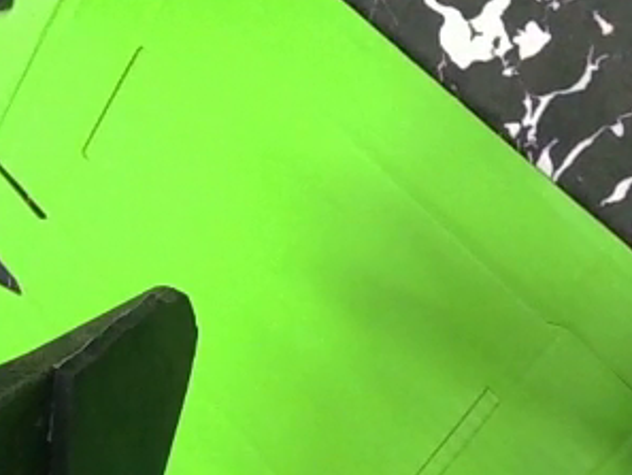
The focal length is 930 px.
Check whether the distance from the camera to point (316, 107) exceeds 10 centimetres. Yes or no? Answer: Yes
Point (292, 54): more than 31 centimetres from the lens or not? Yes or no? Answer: No
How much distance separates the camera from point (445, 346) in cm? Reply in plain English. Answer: 20.1 centimetres.
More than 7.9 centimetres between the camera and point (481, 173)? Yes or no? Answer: Yes
